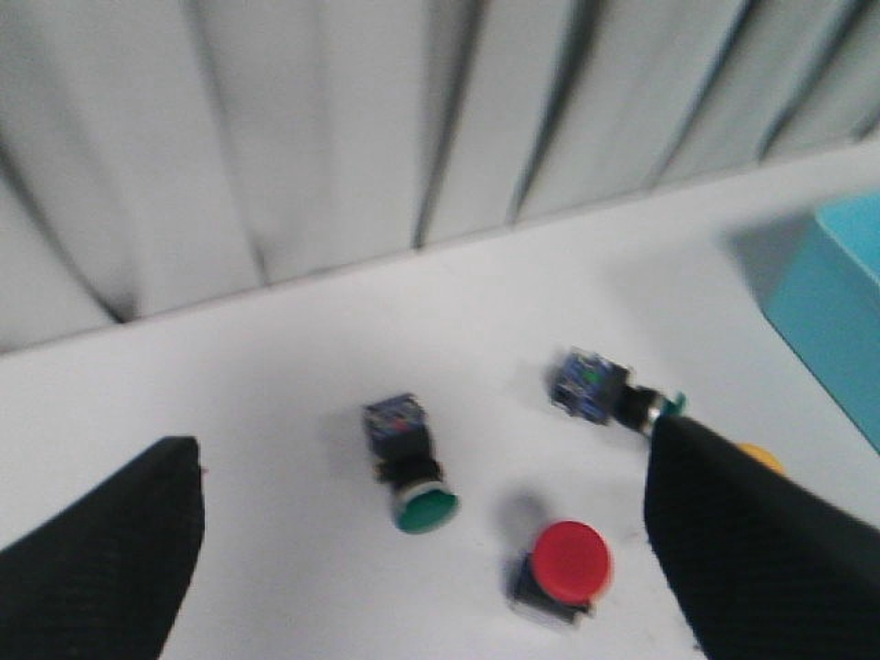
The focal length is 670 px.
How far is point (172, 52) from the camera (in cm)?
29.5
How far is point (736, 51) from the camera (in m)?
0.46
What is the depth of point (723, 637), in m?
0.08
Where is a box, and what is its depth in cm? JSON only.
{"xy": [822, 305], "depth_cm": 43.6}
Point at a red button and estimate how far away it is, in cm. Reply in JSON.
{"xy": [569, 556], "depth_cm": 31.5}
